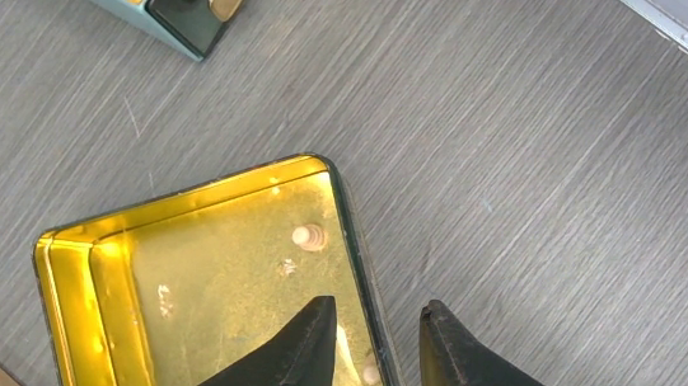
> Is the gap between the fingertips and the golden tray at x=183, y=201 smaller than 40 cm? Return JSON.
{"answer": true}
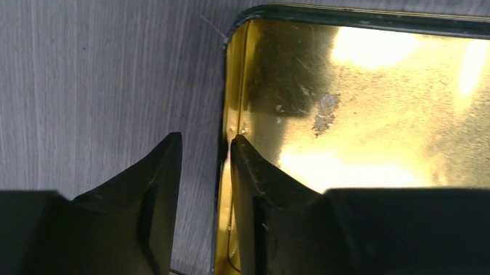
> Is the gap between the fingertips and the golden tray at x=343, y=12 smaller than 5.8 cm? Return JSON.
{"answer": false}
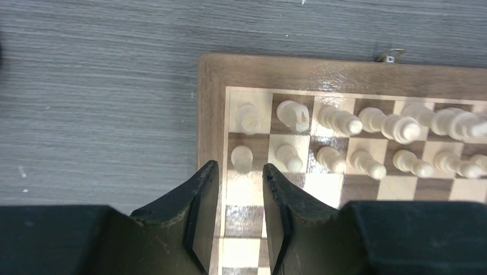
> Is the gap between the fingertips and the cream pawn at x=242, y=158 smaller than 6.2 cm? Return JSON.
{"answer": true}
